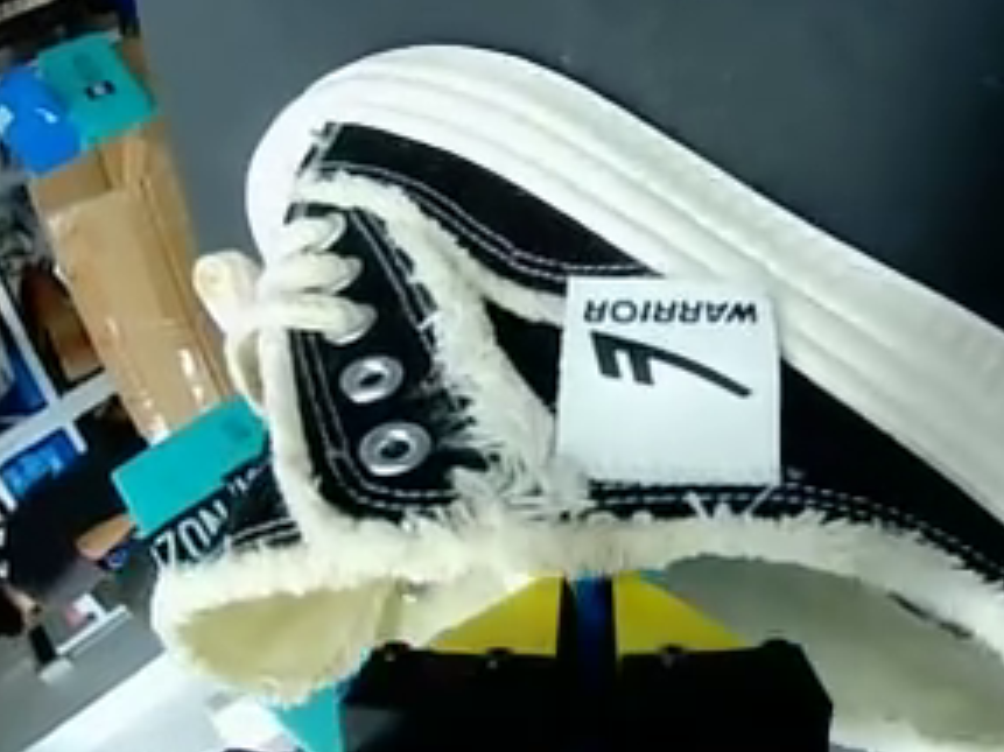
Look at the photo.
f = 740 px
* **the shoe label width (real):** 3.4 cm
